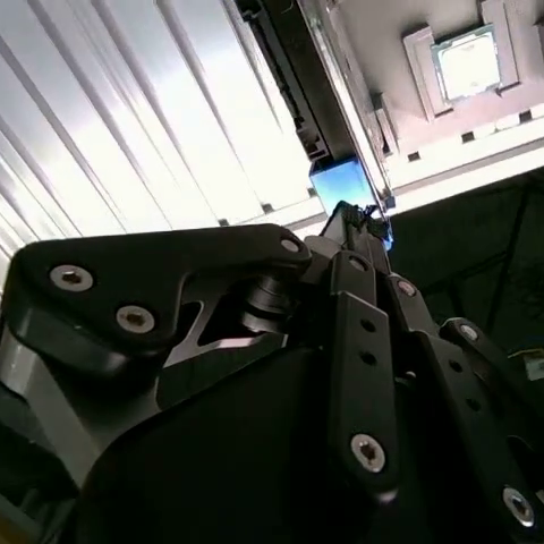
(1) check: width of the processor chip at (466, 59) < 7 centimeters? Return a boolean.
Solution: True
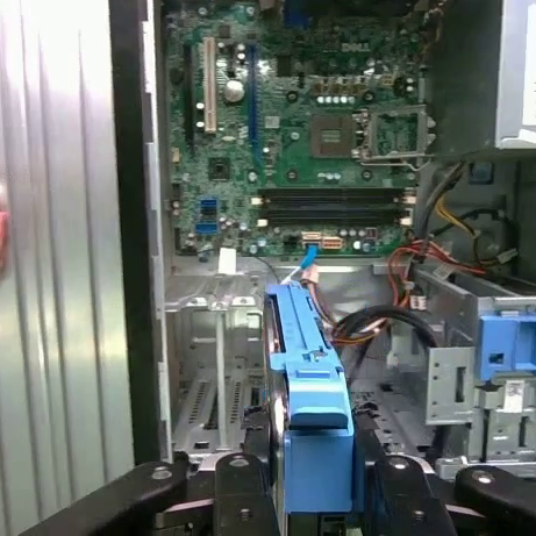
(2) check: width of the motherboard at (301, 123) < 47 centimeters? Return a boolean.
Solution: True
